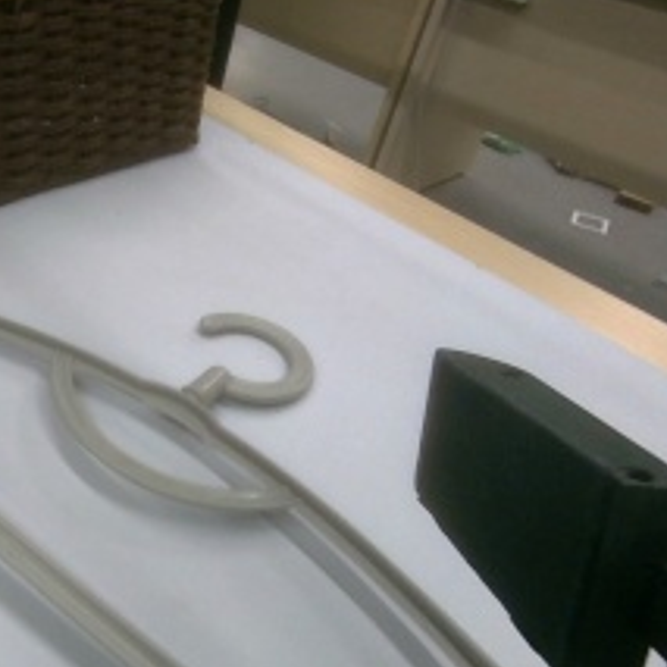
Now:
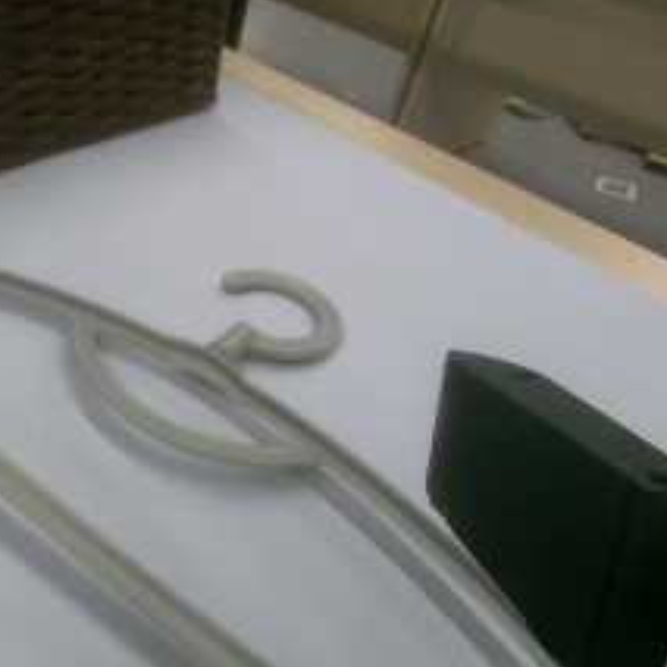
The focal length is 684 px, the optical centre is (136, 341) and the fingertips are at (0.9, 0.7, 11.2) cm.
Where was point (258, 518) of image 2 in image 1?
[228, 561]
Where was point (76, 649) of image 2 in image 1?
out of view
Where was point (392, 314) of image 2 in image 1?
[364, 358]
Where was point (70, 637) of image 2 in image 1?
out of view
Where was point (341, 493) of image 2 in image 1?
[310, 538]
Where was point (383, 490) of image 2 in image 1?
[350, 536]
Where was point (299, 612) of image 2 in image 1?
[265, 655]
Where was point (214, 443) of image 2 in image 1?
[187, 486]
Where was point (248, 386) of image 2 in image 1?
[221, 430]
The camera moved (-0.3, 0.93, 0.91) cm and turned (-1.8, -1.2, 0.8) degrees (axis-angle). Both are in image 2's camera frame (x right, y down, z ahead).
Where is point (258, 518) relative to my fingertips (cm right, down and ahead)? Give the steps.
Match in image 1: (228, 561)
Lens distortion: small
Corrected for the turn = (228, 561) rotated by (1.8, 1.2, -0.8) degrees = (245, 537)
Disparity in y = 537 - 518 = 19 px
Pixels from centre = 537 - 341 = 196 px
Depth = (focal length * move down - pixels from centre * move ahead) / disparity = (684 * 0.93 - 196 * 0.91) / 19 = (636.12 - 178.36) / 19 = 457.76 / 19 = 24.1 cm
Right of the camera = (x - centre x) * depth / focal length = (258 - 136) * 24.1 / 684 = 4.3 cm
Down from the camera = (y - centre y) * depth / focal length = (518 - 341) * 24.1 / 684 = 6.2 cm
Offset = (right, down, depth) - fingertips = (4.3, 6.2, 24.1) - (0.9, 0.7, 11.2) = (3.4, 5.5, 12.9) cm
Between the fingers? no
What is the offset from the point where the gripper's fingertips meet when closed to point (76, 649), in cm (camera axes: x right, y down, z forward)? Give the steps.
Match in image 1: out of view, so can't triangulate
Depth by eye ≈ 19.7 cm
Right of the camera = (x - centre x) * depth / focal length = (76 - 136) * 19.7 / 684 = -1.7 cm
Down from the camera = (y - centre y) * depth / focal length = (649 - 341) * 19.7 / 684 = 8.9 cm
Offset = (right, down, depth) - fingertips = (-1.7, 8.9, 19.7) - (0.9, 0.7, 11.2) = (-2.6, 8.2, 8.5) cm
Between the fingers? no
